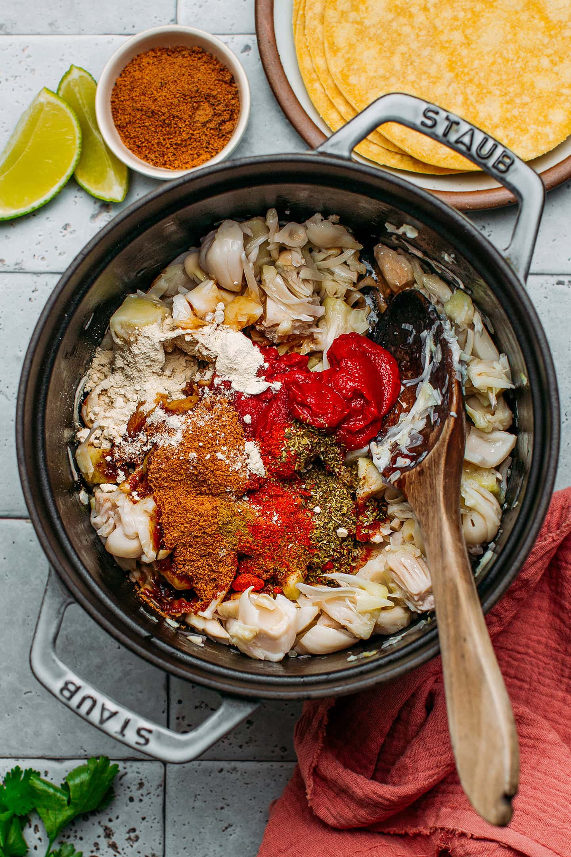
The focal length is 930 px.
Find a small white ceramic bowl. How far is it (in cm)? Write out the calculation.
Position in the image: (165, 41)
Opposite edges: (102, 135), (228, 48)
Apparent span = √((228 − 102)² + (135 − 48)²) = 153 px
Actual span ≈ 7.8 cm
Distance from the camera = focal length × actual span / apparent span = 930 × 7.8 / 153 = 47.4 cm
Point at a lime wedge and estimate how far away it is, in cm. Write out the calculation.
Position in the image: (93, 146)
Opposite edges: (71, 65), (110, 200)
Apparent span = √((110 − 71)² + (200 − 65)²) = 141 px
Actual span ≈ 7.3 cm
Distance from the camera = focal length × actual span / apparent span = 930 × 7.3 / 141 = 48.1 cm
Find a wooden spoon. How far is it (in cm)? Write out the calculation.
Position in the image: (453, 568)
Opposite edges: (406, 294), (496, 821)
Apparent span = √((496 − 406)² + (821 − 294)²) = 535 px
Actual span ≈ 20.3 cm
Distance from the camera = focal length × actual span / apparent span = 930 × 20.3 / 535 = 35.3 cm
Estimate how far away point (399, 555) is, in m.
0.423
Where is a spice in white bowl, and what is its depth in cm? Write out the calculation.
Position in the image: (175, 105)
Opposite edges: (111, 105), (238, 107)
Apparent span = √((238 − 111)² + (107 − 105)²) = 127 px
Actual span ≈ 6.5 cm
Distance from the camera = focal length × actual span / apparent span = 930 × 6.5 / 127 = 47.6 cm
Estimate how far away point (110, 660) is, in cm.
49.2
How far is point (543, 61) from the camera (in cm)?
46.0
